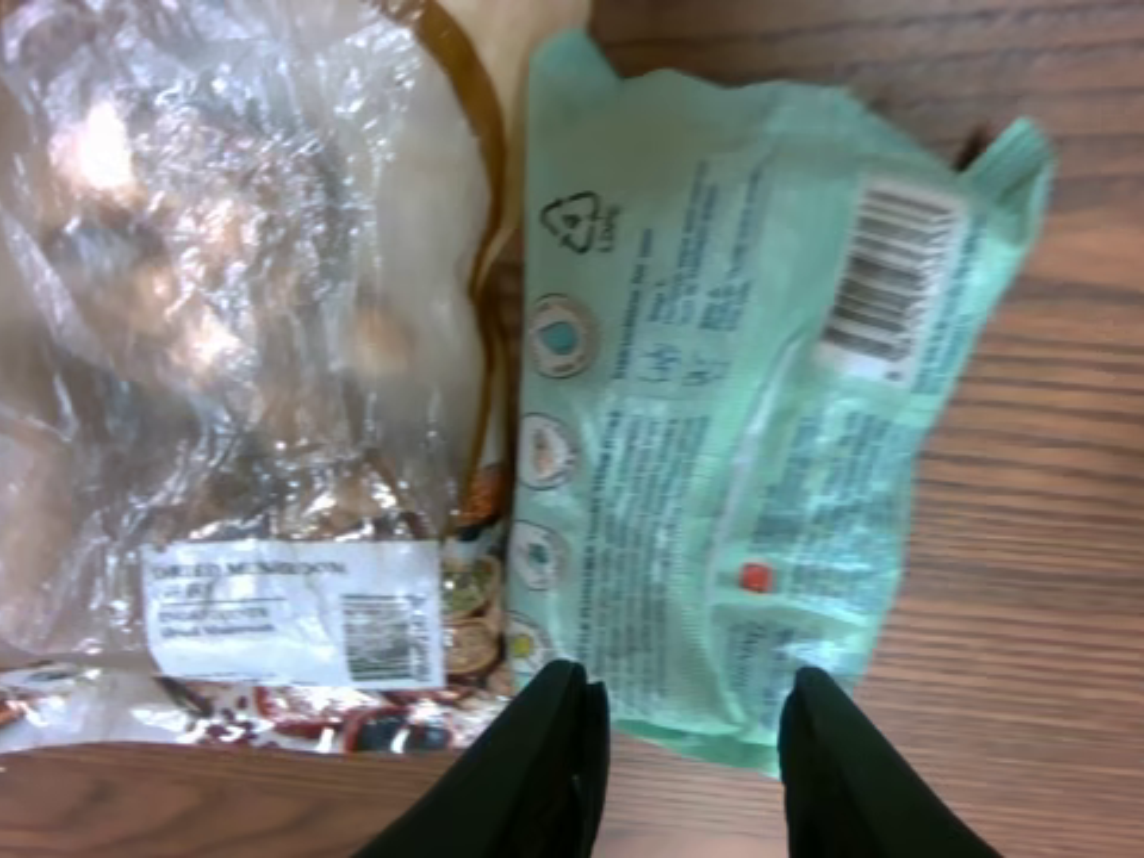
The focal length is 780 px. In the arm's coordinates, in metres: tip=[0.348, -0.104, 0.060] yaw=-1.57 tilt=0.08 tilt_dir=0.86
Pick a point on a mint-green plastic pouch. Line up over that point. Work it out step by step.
Mint-green plastic pouch: at (730, 406)
Where the gripper would land: (691, 559)
Error right in the image ≈ 0.006 m
Error up in the image ≈ 0.026 m
Image right, in the arm's axes = (cos(yaw), sin(yaw)) = (cos(-1.57), sin(-1.57)) = (0.001, -1.000)
Image up, in the arm's axes = (-sin(yaw), cos(yaw)) = (1.000, 0.001)
Move = error right * image right + error up * image up = 0.006 * (0.001, -1.000) + 0.026 * (1.000, 0.001) = (0.026, -0.006) m
Goal = tip + move = (0.348, -0.104) + (0.026, -0.006) = (0.374, -0.110) m
Distance to move = sqrt(0.026^2 + (-0.006)^2) = 0.027 m
Already lined up (within 0.02 m)? 0.027 >= 0.02, so no
